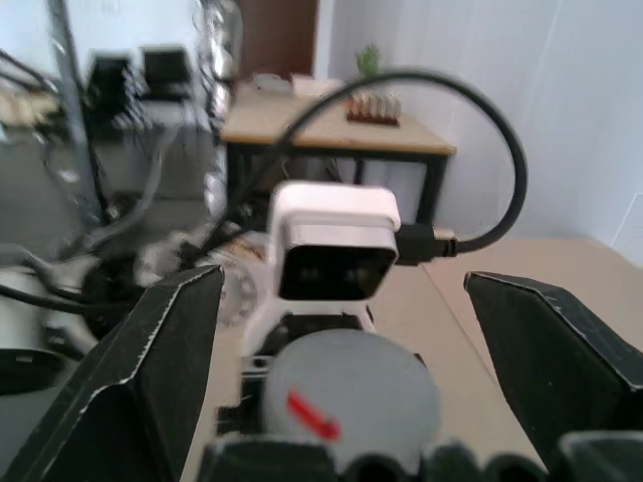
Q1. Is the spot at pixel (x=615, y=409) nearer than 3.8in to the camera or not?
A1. yes

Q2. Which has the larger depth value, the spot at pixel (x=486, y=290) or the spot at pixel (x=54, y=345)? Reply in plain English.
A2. The spot at pixel (x=54, y=345) sits farther back.

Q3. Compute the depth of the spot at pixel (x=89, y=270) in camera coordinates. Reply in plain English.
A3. The depth is 9.8in.

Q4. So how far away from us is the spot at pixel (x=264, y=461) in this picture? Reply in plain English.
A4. Its depth is about 1.9in.

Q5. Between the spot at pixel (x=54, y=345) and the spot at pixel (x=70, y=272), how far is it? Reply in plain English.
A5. Around 1.8in, point to point.

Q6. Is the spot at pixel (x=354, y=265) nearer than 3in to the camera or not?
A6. no

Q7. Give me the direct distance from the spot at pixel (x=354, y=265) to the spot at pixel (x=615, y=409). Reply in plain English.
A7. It comes to 3.8in.

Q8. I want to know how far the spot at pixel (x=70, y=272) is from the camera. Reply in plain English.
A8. Looks like 9.9in.

